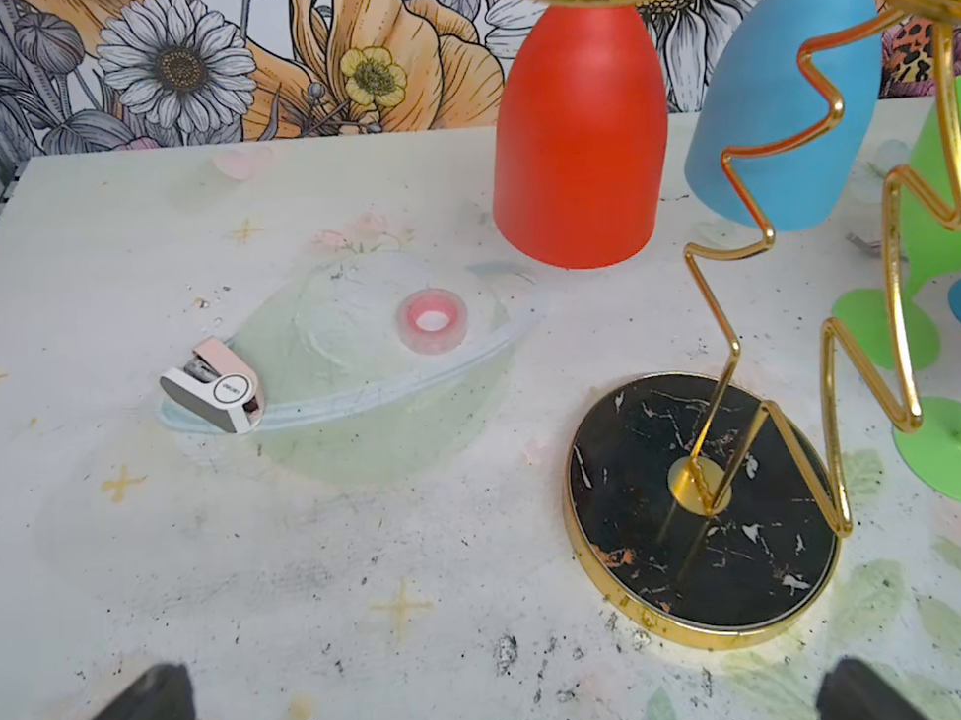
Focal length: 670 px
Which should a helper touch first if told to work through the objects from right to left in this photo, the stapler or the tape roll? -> The tape roll.
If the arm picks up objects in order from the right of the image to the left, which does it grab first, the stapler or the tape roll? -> The tape roll.
